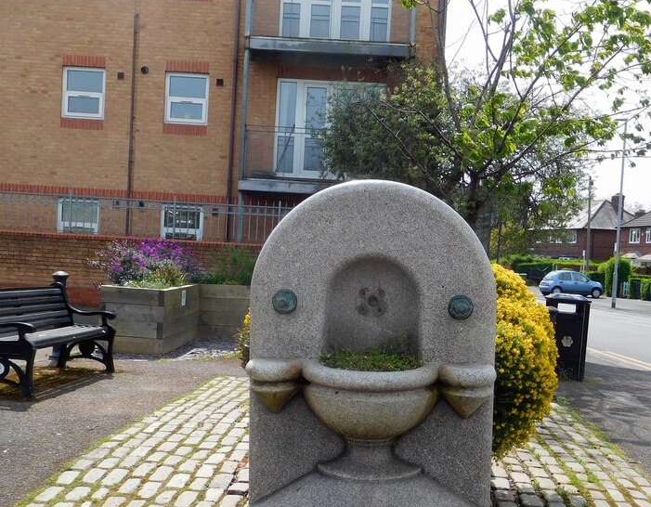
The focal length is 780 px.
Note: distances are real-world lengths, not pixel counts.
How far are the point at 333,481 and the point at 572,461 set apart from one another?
3085 millimetres

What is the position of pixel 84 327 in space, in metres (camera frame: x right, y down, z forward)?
(-2.78, 0.86, 9.06)

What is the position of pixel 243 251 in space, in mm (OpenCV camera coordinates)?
(-1486, -39, 14258)

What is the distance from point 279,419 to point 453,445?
0.83m

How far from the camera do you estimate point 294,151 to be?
19.2 metres

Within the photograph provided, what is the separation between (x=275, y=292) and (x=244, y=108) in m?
15.8

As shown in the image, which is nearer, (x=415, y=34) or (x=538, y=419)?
(x=538, y=419)

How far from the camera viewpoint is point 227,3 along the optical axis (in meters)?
20.0

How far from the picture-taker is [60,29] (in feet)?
65.5

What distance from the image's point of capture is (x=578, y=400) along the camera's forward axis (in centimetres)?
884

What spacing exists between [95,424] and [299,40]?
549 inches

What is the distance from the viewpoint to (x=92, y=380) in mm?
8342

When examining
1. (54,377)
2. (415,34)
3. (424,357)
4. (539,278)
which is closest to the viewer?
(424,357)

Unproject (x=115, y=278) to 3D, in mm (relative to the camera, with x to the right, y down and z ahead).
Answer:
(-3305, 391, 12363)

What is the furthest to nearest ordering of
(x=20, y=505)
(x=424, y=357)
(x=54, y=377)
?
1. (x=54, y=377)
2. (x=20, y=505)
3. (x=424, y=357)

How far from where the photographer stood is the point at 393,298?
3.73 metres

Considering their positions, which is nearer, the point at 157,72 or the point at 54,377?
the point at 54,377

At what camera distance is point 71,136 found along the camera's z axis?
19.8 meters

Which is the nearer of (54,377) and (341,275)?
(341,275)

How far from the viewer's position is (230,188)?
19635mm

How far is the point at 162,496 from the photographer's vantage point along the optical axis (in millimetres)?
4754

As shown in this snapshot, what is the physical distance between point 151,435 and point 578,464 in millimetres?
3295

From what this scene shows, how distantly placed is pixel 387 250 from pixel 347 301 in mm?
347
